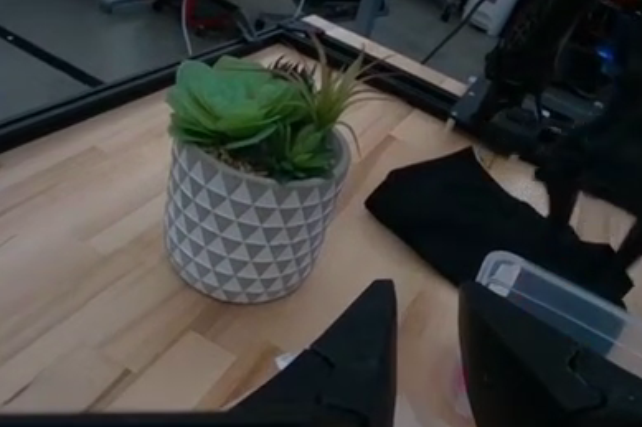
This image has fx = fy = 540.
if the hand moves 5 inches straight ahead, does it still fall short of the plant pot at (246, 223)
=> Yes.
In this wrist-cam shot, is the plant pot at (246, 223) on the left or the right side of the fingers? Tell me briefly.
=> Left, that's it.
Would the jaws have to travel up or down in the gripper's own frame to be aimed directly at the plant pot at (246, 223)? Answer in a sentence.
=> You'd move down.
